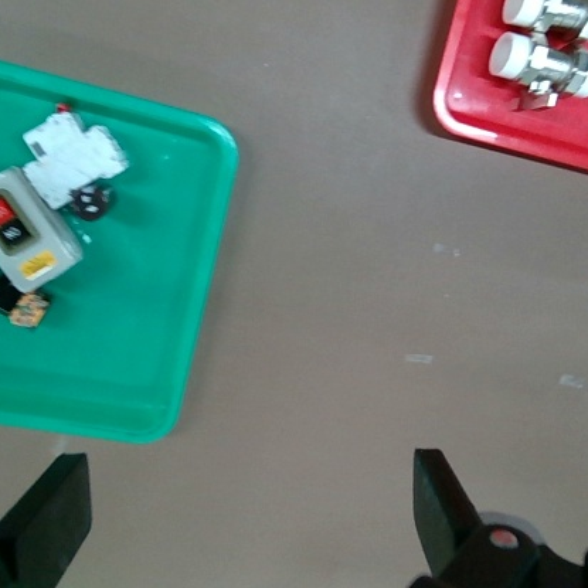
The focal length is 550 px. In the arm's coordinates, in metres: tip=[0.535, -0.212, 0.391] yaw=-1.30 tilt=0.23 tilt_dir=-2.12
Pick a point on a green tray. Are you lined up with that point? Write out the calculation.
Green tray: at (159, 276)
Going straight down, the gripper lands at: (216, 225)
Gap right in the picture ~ -0.058 m
Gap up in the picture ~ -0.053 m
Picture right, in the arm's axes = (cos(yaw), sin(yaw)) = (cos(-1.30), sin(-1.30)) = (0.267, -0.964)
Picture up, in the arm's axes = (-sin(yaw), cos(yaw)) = (0.964, 0.267)
Move = gap right * picture right + gap up * picture up = -0.058 * (0.267, -0.964) + (-0.053) * (0.964, 0.267) = (-0.067, 0.042) m
Goal = tip + move = (0.535, -0.212) + (-0.067, 0.042) = (0.468, -0.170) m
Length of the move = sqrt((-0.067)**2 + 0.042**2) = 0.079 m
Lined up (within 0.02 m)? 0.079 >= 0.02, so no
